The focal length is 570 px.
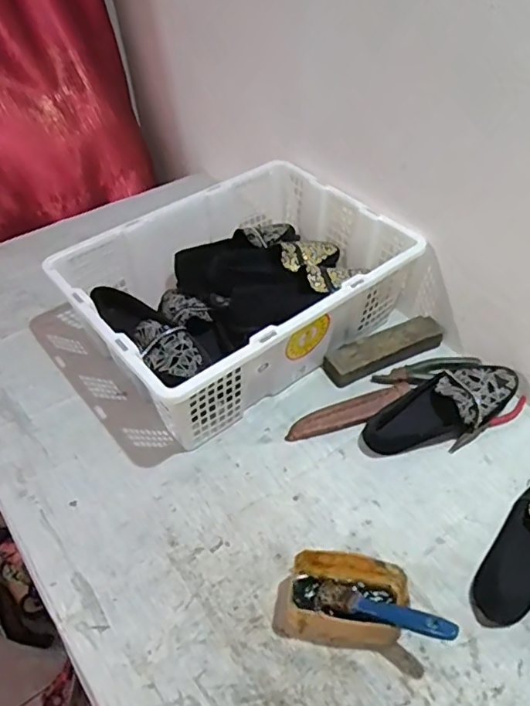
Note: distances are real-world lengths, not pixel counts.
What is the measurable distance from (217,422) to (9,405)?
328 millimetres

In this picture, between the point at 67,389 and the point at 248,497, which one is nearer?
the point at 248,497

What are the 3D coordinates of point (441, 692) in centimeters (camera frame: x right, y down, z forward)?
(18.5, 35.6, 59.4)

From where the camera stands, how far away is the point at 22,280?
104.9 cm

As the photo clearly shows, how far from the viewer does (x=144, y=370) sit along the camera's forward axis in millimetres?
703

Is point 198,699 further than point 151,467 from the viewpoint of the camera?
No

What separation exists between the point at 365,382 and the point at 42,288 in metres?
0.629

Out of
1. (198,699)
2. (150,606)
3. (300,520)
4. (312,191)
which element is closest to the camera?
(198,699)

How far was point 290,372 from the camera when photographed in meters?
0.852

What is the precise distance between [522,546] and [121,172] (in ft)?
3.849

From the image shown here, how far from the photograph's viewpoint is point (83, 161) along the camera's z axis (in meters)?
1.328

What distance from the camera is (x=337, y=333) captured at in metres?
0.889

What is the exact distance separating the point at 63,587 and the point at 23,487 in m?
0.162

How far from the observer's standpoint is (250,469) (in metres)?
0.782

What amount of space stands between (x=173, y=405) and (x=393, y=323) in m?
0.446

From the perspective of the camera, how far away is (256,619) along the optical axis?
0.643m

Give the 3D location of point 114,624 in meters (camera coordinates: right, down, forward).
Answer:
(-0.170, 0.306, 0.639)

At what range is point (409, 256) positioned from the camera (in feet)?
2.741

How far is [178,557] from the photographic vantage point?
0.694 m

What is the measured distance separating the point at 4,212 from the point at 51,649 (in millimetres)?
996

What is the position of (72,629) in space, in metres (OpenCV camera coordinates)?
(-0.216, 0.310, 0.634)

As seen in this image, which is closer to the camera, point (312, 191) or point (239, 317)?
point (239, 317)

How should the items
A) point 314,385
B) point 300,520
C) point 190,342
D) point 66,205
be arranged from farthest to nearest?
point 66,205, point 314,385, point 190,342, point 300,520
